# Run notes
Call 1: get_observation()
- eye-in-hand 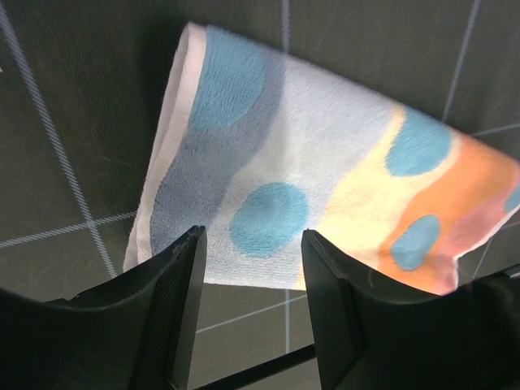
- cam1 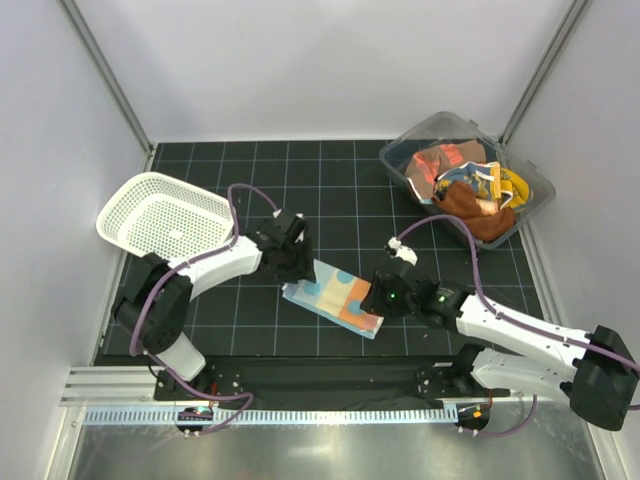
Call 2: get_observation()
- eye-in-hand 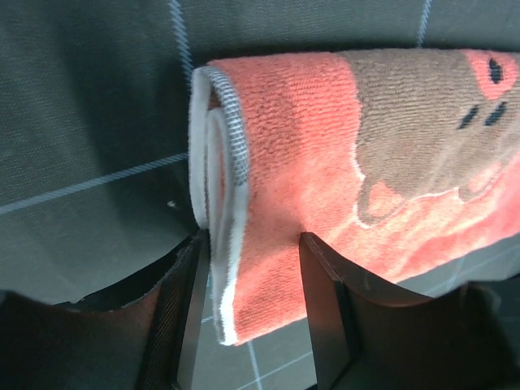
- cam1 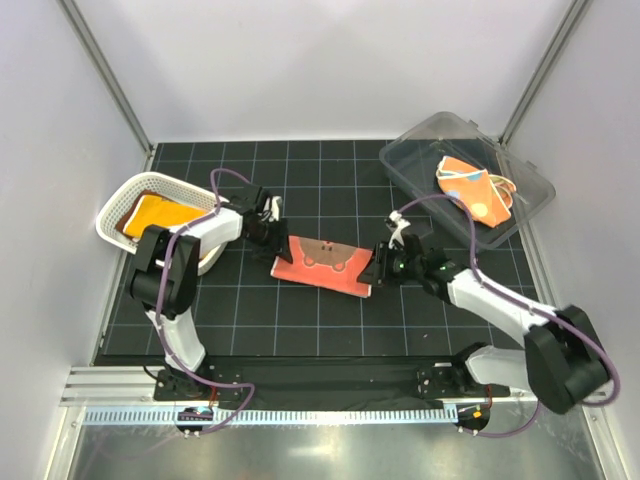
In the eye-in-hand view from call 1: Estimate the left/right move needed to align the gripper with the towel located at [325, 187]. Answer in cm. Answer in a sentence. The horizontal offset in the image from the tool tip to the towel located at [325, 187] is 3.9 cm to the right.
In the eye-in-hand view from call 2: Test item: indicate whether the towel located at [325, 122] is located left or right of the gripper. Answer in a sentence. The lateral correction needed for the towel located at [325, 122] is to the right.
